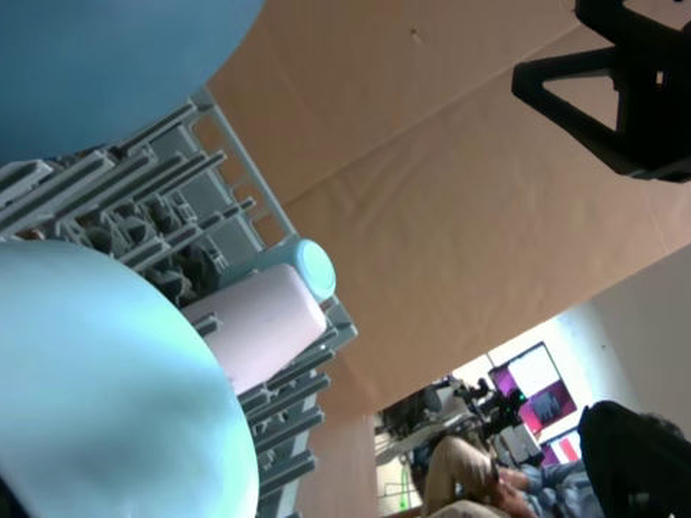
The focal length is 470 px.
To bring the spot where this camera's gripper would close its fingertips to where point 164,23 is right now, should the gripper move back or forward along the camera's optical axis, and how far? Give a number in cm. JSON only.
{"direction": "forward", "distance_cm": 3.8}

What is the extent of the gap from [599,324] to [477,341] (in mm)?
2971

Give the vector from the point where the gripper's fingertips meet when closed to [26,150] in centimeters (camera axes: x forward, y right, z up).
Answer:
(4.9, -9.9, 6.7)

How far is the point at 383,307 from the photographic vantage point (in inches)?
31.30

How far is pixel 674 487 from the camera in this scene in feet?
0.222

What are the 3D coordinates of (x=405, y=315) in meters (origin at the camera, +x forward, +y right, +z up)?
(0.801, 0.103, -0.097)

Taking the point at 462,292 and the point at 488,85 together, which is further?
the point at 462,292

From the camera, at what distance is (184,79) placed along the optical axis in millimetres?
152

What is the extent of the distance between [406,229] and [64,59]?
2.138 feet

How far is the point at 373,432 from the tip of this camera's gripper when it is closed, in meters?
0.737

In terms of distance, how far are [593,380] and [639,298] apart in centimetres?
69.4

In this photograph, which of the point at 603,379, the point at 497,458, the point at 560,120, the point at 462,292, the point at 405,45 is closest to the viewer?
the point at 560,120

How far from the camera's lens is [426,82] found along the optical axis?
2.234ft

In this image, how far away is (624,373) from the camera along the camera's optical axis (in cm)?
339.4

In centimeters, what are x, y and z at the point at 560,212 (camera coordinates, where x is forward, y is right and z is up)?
(74.4, 35.0, 7.6)

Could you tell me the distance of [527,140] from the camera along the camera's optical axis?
70.8cm

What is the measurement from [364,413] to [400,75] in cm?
54.6

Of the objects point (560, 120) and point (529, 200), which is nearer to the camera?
point (560, 120)

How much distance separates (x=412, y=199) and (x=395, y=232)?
2.36 inches

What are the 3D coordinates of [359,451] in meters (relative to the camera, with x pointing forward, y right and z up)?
(0.676, 0.021, -0.279)

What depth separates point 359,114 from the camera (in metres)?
0.695

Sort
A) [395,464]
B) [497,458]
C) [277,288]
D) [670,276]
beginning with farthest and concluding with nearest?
[670,276] → [395,464] → [497,458] → [277,288]

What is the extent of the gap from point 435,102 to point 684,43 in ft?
1.781

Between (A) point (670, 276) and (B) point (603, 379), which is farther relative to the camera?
(B) point (603, 379)

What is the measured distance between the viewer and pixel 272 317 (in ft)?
0.998

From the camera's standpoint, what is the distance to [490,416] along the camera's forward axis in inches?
91.40

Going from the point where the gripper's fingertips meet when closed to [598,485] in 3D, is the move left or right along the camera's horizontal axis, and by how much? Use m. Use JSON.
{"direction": "right", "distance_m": 0.047}
